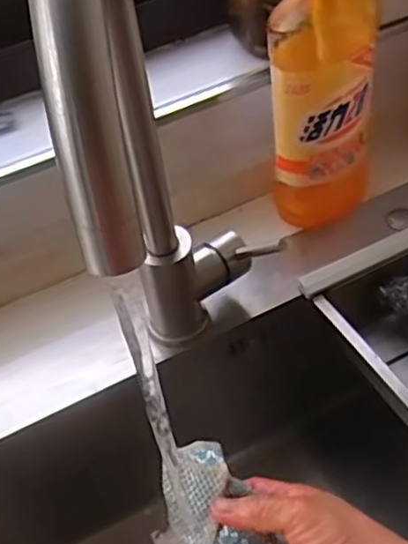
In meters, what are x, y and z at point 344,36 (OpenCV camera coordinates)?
(0.114, -0.187, 0.532)

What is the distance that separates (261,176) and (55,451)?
1.349ft

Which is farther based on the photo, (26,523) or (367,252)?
(26,523)

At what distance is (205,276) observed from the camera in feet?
1.70

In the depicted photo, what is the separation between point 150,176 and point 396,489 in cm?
41.4

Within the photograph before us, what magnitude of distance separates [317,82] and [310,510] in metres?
0.34

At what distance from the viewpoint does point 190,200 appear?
0.64 metres

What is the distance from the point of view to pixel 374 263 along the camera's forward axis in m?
0.59

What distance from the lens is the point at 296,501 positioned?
0.35 metres

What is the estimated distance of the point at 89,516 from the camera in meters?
0.77

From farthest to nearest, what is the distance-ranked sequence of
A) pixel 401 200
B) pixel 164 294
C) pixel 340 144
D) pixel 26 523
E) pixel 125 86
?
1. pixel 26 523
2. pixel 401 200
3. pixel 340 144
4. pixel 164 294
5. pixel 125 86

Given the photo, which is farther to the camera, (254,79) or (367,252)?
(254,79)

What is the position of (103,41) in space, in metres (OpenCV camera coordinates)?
(-0.031, -0.072, 0.209)

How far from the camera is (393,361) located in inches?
23.49

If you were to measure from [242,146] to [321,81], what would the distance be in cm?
13.2

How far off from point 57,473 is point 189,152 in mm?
421

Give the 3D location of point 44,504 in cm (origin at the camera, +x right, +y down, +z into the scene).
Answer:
(-19.6, 28.6, 75.8)

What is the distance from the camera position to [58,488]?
764 millimetres

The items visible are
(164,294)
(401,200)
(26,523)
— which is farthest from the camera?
(26,523)

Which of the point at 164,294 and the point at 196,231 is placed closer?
the point at 164,294

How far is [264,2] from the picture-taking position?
1.865 feet

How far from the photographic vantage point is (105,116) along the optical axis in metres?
0.21
